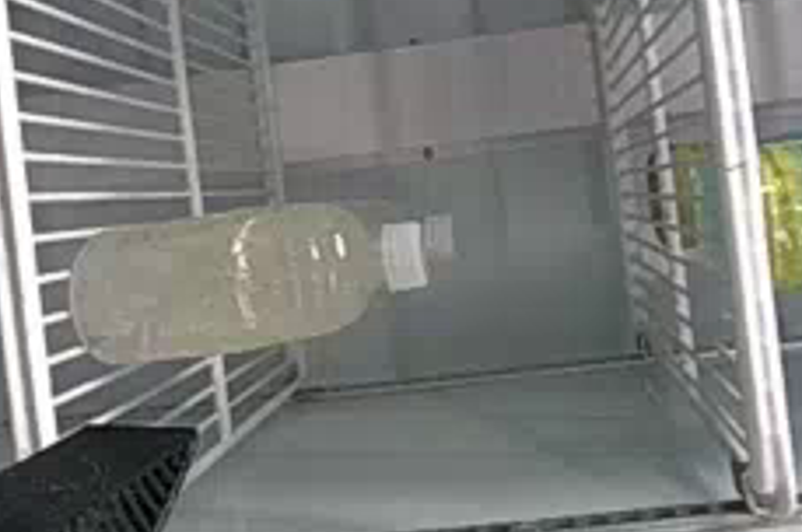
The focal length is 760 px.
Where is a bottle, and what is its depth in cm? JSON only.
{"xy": [246, 278], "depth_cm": 32.3}
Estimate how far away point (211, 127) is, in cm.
62.2
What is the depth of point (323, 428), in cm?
52.1
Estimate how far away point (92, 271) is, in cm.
32.4
